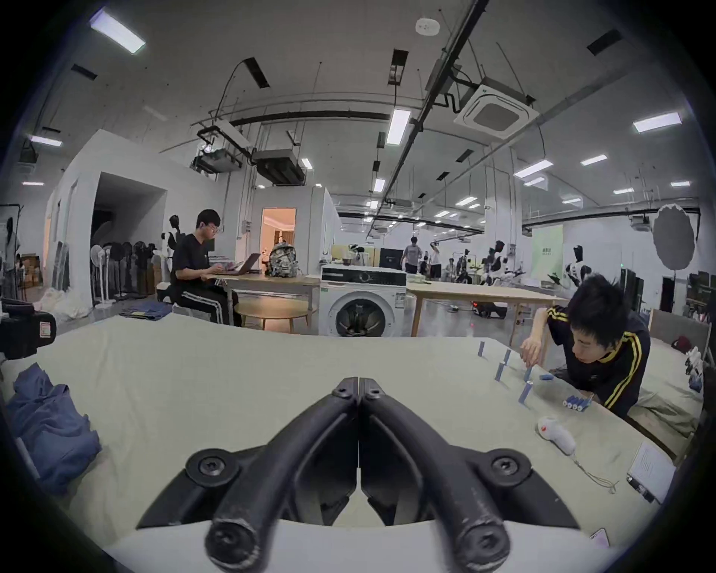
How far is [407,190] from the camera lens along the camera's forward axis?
762.4 cm

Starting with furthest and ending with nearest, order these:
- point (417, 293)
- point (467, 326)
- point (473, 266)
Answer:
point (473, 266), point (467, 326), point (417, 293)

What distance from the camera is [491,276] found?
12.344 feet

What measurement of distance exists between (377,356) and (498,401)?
451mm

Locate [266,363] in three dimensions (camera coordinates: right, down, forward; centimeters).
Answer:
(-29.7, 25.1, 62.2)

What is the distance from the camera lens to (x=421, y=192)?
766.5 cm

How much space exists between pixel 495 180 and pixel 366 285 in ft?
21.532

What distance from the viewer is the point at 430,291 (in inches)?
56.94

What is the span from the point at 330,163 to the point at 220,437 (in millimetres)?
7882

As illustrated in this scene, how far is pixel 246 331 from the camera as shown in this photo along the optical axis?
2.854 feet

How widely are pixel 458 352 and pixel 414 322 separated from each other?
74.5cm

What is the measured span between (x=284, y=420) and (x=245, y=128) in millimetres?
7202

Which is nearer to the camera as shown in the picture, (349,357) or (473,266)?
(349,357)

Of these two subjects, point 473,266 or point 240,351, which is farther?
point 473,266

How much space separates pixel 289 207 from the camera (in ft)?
19.867

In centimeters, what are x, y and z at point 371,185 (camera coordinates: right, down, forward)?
(49.5, -372.6, 727.9)

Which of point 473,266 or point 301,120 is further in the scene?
point 473,266

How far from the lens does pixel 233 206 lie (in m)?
5.216

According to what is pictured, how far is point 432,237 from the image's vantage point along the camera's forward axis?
7.418m

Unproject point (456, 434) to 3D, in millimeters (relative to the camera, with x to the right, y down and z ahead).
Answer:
(214, 321, 355)

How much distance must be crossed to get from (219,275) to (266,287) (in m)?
0.416

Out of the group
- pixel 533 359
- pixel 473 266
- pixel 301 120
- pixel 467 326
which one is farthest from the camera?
pixel 473 266

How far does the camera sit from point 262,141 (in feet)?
16.507
